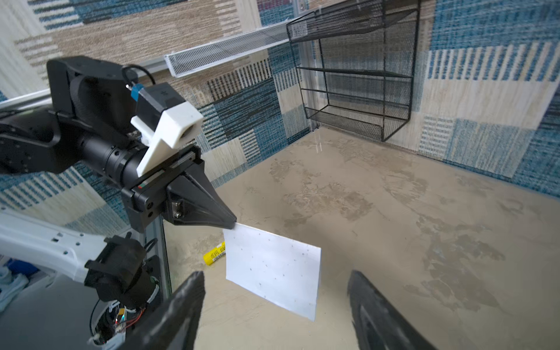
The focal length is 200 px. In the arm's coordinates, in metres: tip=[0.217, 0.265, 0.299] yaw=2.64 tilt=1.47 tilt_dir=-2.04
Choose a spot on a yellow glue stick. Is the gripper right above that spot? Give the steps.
Yellow glue stick: at (213, 255)
Where the gripper would land: below the image
Offset right in the image ≈ -0.214 m
Offset up in the image ≈ 0.234 m
Image right, in the arm's axes = (cos(yaw), sin(yaw)) = (cos(2.64), sin(2.64)) = (-0.877, 0.481)
Image up, in the arm's axes = (-sin(yaw), cos(yaw)) = (-0.481, -0.877)
Move = offset right · image right + offset up · image up = -0.214 · (-0.877, 0.481) + 0.234 · (-0.481, -0.877) = (0.075, -0.308) m
New position = tip + move = (0.217, 0.265) + (0.075, -0.308) = (0.292, -0.043) m
Distance to move = √(0.075² + (-0.308)²) = 0.317 m
Lined up (within 0.02 m)? 0.317 ≥ 0.02, so no
